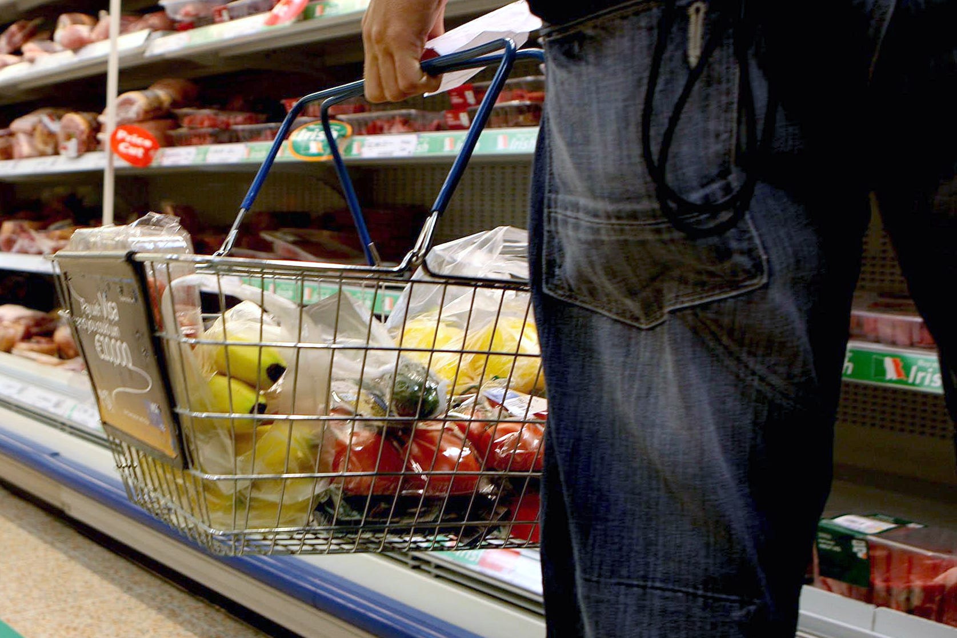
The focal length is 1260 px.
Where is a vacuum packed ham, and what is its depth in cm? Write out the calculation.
Position in the image: (141, 106)
Opposite edges: (100, 116), (171, 99)
Apparent size = sqrt((171 - 100)**2 + (116 - 99)**2) = 73 px
Actual size ~ 15.8 cm
Distance from the camera = focal length * actual size / apparent size = 1260 * 15.8 / 73 = 272.7 cm
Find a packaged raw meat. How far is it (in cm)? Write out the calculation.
Position in the image: (394, 121)
Opposite edges: (340, 119), (444, 120)
Apparent size = sqrt((444 - 340)**2 + (120 - 119)**2) = 104 px
Actual size ~ 17.4 cm
Distance from the camera = focal length * actual size / apparent size = 1260 * 17.4 / 104 = 210.8 cm
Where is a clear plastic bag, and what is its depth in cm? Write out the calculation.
Position in the image: (473, 315)
Opposite edges: (465, 238), (479, 384)
Apparent size = sqrt((479 - 465)**2 + (384 - 238)**2) = 147 px
Actual size ~ 13.6 cm
Distance from the camera = focal length * actual size / apparent size = 1260 * 13.6 / 147 = 116.6 cm
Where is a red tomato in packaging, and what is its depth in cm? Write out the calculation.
Position in the image: (443, 461)
Opposite edges: (409, 441), (477, 484)
Apparent size = sqrt((477 - 409)**2 + (484 - 441)**2) = 80 px
Actual size ~ 6.8 cm
Distance from the camera = focal length * actual size / apparent size = 1260 * 6.8 / 80 = 107.1 cm
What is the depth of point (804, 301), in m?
0.791
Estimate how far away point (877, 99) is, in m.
0.784
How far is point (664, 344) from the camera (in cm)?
81.1
